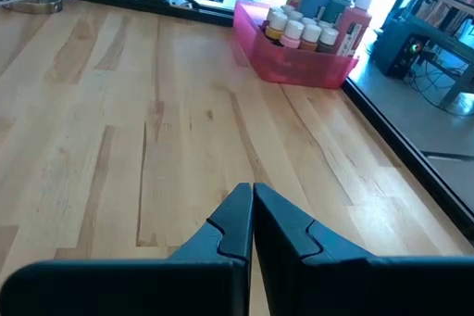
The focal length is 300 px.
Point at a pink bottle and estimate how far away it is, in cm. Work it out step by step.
Location: (355, 19)
Opposite edges: (341, 17), (365, 29)
Span in pixels = sqrt((365 - 341)^2 + (29 - 17)^2) = 27 px
Physical span ≈ 4.4 cm
Depth = focal length * physical span / span in pixels = 300 * 4.4 / 27 = 48.9 cm
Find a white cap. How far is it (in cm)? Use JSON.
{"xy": [293, 29], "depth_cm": 48.4}
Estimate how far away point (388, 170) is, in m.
0.406
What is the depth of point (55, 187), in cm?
26.6
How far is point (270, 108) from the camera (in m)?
0.460
